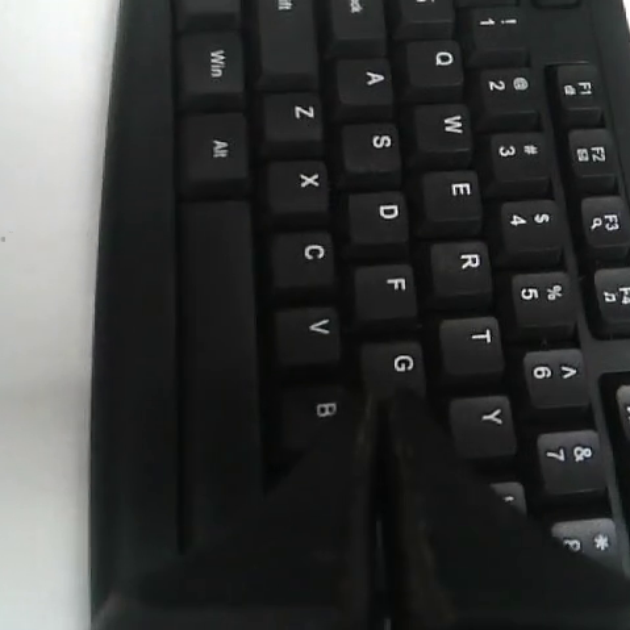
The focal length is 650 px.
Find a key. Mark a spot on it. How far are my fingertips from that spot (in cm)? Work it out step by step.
Where the fingertips would meet: at (381, 471), depth ≈ 12.0 cm
Key: at (213, 138), depth ≈ 16.3 cm
Ahead = object depth − fingertip depth = 16.3 − 12.0 = 4.3 cm
Right of the fingertips ≈ -4.1 cm
Down from the fingertips ≈ -7.2 cm
Distance = √(ahead² + right² + down²) = √(4.3² + (-4.1)² + (-7.2)²) = 9.3 cm
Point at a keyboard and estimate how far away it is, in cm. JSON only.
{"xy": [378, 197], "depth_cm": 16.1}
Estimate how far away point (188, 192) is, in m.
0.16
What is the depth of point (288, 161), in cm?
16.5
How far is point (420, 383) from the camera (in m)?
0.15
